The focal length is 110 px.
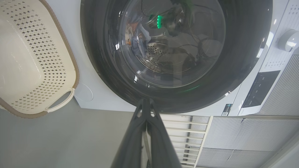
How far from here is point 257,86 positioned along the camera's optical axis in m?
0.35

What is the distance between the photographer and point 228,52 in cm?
28.2

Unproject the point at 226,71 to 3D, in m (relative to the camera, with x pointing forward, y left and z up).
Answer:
(0.302, -0.205, 0.026)

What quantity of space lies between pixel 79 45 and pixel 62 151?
42.4 centimetres

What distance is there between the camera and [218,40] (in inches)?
11.40

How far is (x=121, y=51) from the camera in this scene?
0.35 m

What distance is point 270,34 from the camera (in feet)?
0.87

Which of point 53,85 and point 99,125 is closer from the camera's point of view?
point 53,85

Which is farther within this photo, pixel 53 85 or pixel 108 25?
pixel 53 85

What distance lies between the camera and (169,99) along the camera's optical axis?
1.243ft

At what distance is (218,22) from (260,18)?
0.08 metres

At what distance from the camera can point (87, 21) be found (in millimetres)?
280

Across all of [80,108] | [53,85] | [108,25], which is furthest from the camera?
[80,108]

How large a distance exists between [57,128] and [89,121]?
18.1 cm

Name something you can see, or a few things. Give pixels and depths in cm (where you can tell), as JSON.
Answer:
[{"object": "basket", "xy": [75, 70], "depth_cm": 38.0}, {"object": "perforated drum", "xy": [154, 49]}, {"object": "clothes", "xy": [135, 39]}]

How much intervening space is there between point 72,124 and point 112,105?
207mm

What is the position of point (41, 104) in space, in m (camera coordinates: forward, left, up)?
(0.323, 0.322, -0.071)

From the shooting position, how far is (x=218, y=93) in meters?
0.33
